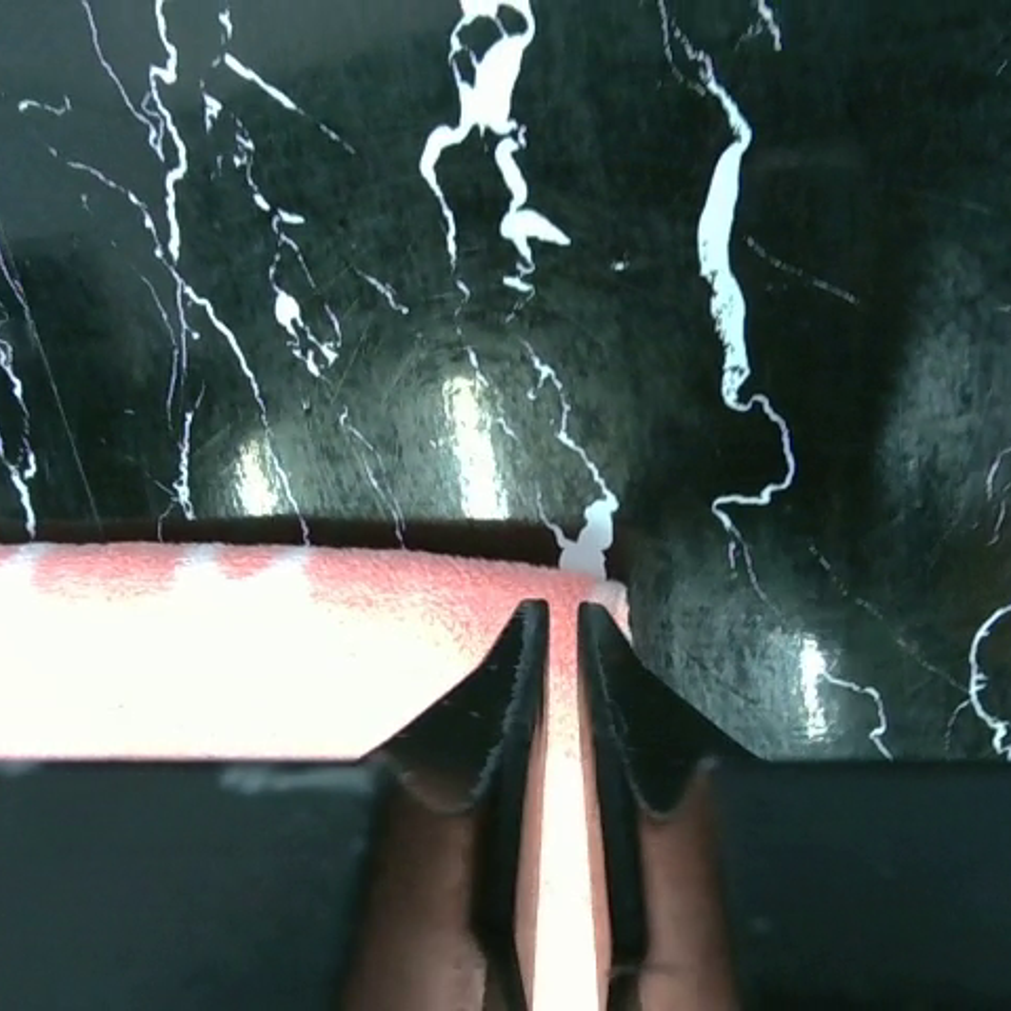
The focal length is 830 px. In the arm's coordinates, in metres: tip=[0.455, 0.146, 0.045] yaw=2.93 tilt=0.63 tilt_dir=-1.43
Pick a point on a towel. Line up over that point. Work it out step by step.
Towel: at (36, 651)
Going straight down, the gripper lands at: (599, 561)
Offset right in the image ≈ -0.154 m
Offset up in the image ≈ -0.036 m
Image right, in the arm's axes = (cos(yaw), sin(yaw)) = (cos(2.93), sin(2.93)) = (-0.978, 0.210)
Image up, in the arm's axes = (-sin(yaw), cos(yaw)) = (-0.210, -0.978)
Move = offset right × image right + offset up × image up = -0.154 × (-0.978, 0.210) + (-0.036) × (-0.210, -0.978) = (0.158, 0.003) m
Goal = tip + move = (0.455, 0.146) + (0.158, 0.003) = (0.613, 0.149) m
Distance to move = √(0.158² + 0.003²) = 0.158 m
Already lined up (within 0.02 m)? 0.158 ≥ 0.02, so no
